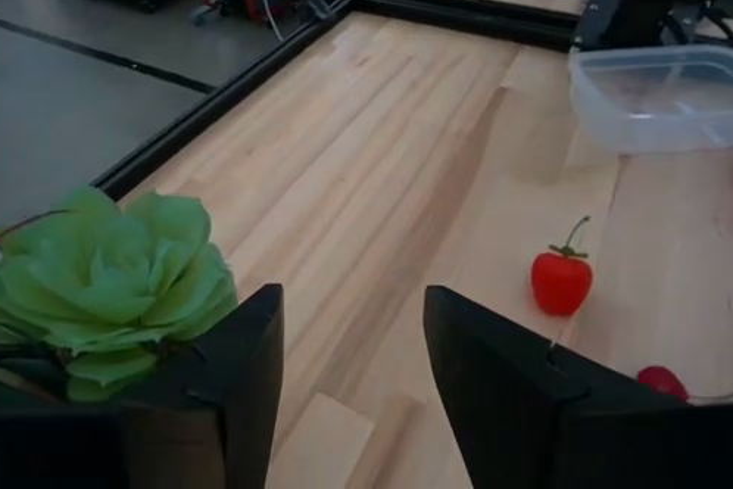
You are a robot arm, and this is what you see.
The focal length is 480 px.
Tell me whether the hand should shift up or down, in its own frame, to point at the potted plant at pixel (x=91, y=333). Down.
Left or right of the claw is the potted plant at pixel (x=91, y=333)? Left.
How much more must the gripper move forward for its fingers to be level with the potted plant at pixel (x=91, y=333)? 4.3 cm.
